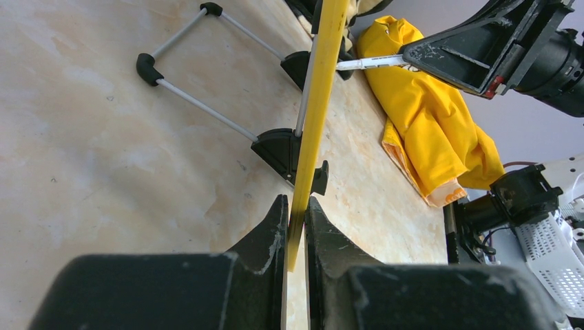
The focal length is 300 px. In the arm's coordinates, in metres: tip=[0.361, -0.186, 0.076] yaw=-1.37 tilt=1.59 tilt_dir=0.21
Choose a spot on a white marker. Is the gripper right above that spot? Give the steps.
White marker: at (386, 61)
Going straight down, the gripper lands at: (229, 250)
Gap right in the image ≈ 0.083 m
Gap up in the image ≈ 0.180 m
Image right, in the arm's axes = (cos(yaw), sin(yaw)) = (cos(-1.37), sin(-1.37)) = (0.199, -0.980)
Image up, in the arm's axes = (-sin(yaw), cos(yaw)) = (0.980, 0.199)
Move = gap right × image right + gap up × image up = 0.083 × (0.199, -0.980) + 0.180 × (0.980, 0.199) = (0.193, -0.046) m
Goal = tip + move = (0.361, -0.186) + (0.193, -0.046) = (0.554, -0.232) m
Distance to move = √(0.193² + (-0.046)²) = 0.198 m
Lined up (within 0.02 m)? 0.198 ≥ 0.02, so no
